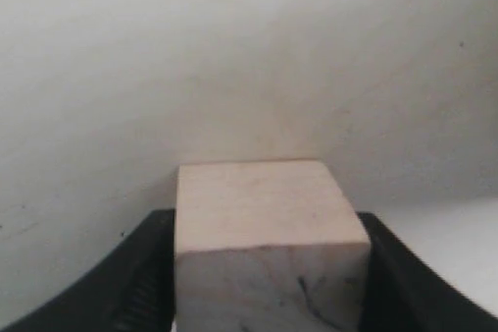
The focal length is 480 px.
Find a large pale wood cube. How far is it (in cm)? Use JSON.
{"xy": [272, 241], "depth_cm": 9.8}
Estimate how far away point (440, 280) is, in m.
0.09
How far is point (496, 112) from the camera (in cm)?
13.9
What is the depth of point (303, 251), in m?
0.10
